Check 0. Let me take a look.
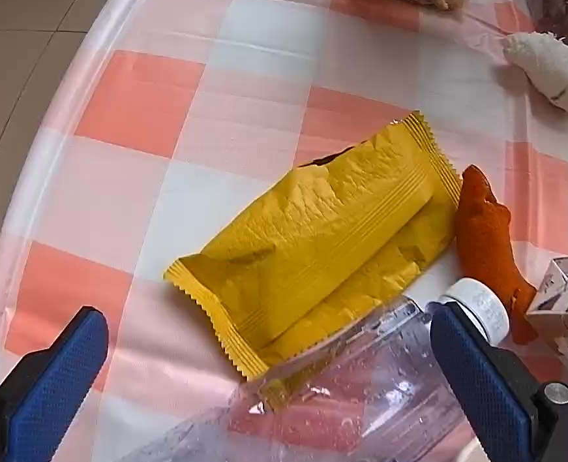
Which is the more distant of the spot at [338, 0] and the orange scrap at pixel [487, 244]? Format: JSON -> {"result": "spot at [338, 0]"}
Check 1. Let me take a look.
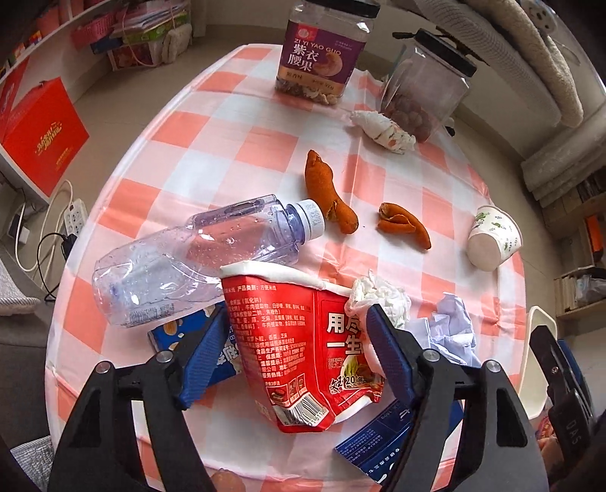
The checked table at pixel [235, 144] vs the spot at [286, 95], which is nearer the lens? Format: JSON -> {"result": "checked table at pixel [235, 144]"}
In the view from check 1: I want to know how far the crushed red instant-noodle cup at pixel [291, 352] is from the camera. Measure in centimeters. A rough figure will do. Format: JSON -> {"result_cm": 10}
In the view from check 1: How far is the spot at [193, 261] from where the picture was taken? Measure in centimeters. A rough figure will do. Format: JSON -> {"result_cm": 15}
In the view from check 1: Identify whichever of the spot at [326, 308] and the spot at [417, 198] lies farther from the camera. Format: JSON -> {"result": "spot at [417, 198]"}
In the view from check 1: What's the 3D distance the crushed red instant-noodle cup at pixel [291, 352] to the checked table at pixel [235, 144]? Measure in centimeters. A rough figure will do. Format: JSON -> {"result_cm": 22}
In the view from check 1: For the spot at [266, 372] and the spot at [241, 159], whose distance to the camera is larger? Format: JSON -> {"result": "spot at [241, 159]"}
